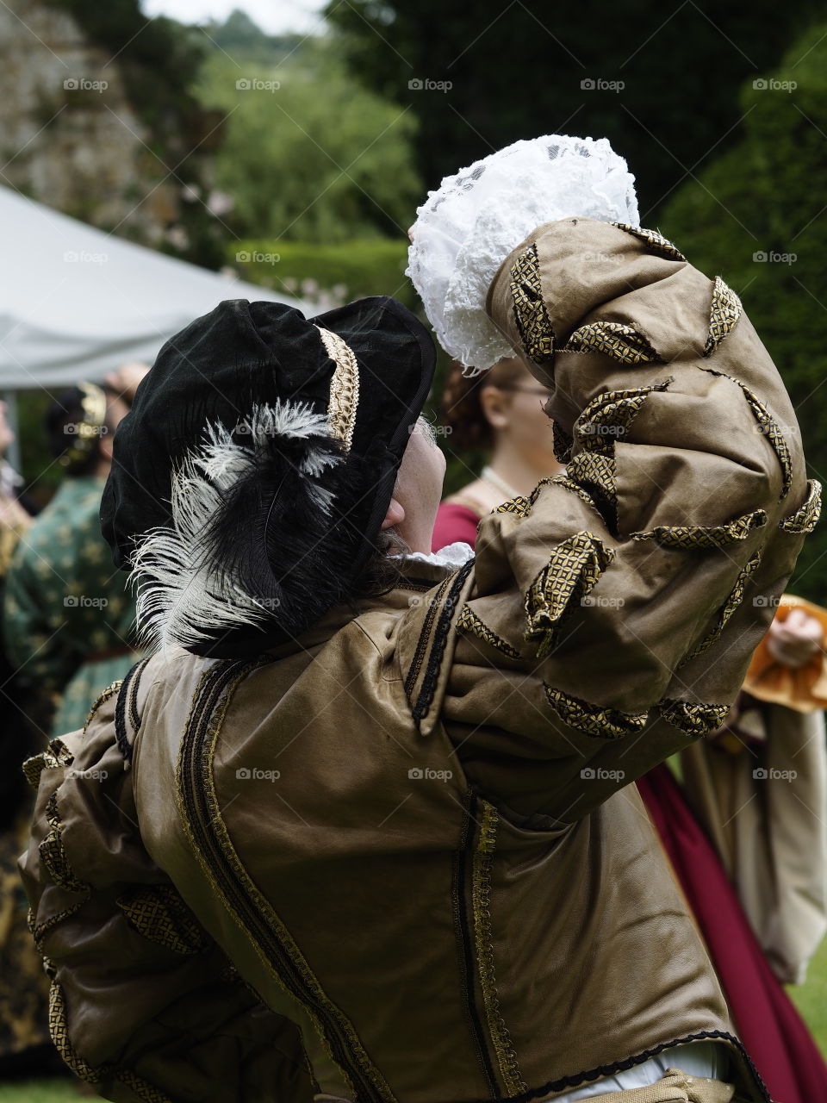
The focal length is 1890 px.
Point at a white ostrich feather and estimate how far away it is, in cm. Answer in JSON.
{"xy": [194, 507], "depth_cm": 137.6}
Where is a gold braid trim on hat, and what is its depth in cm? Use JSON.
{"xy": [342, 387], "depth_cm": 139.9}
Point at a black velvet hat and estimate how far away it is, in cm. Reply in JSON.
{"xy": [263, 469], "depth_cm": 136.6}
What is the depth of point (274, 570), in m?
1.36
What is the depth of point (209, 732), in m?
1.40
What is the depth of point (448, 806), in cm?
132.1
